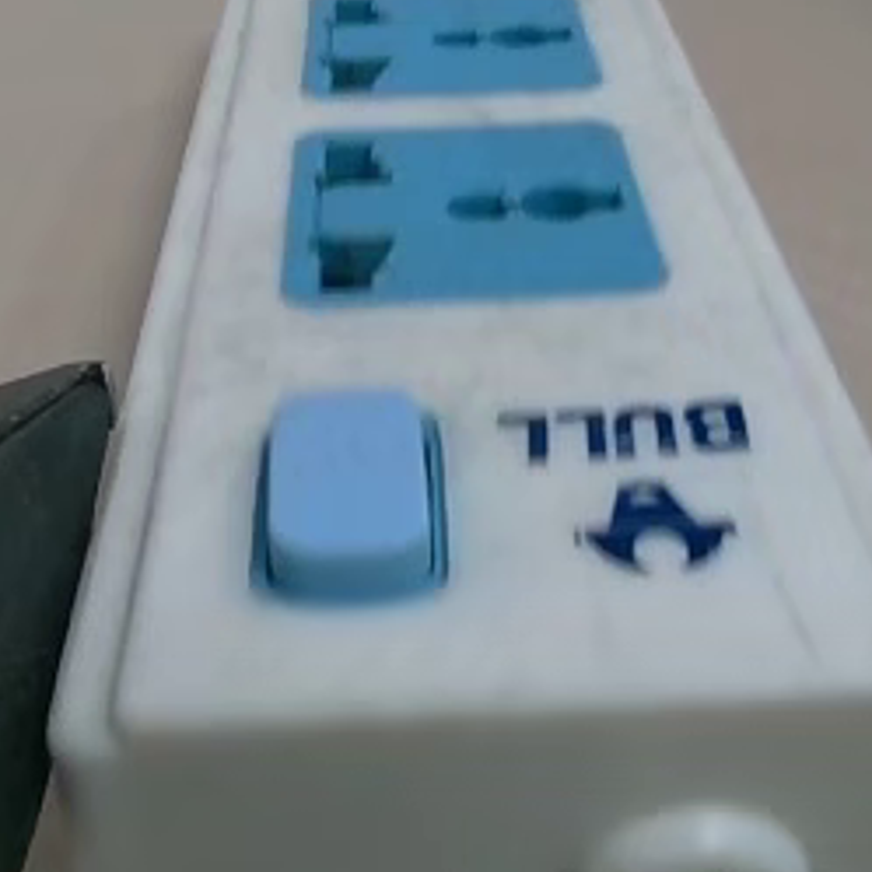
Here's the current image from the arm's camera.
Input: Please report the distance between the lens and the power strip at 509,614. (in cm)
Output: 8.8 cm
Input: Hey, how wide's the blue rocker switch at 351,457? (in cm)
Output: 1.2 cm
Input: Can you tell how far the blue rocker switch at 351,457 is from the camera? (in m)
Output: 0.095 m
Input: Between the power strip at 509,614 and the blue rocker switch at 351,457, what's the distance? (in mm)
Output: 16 mm
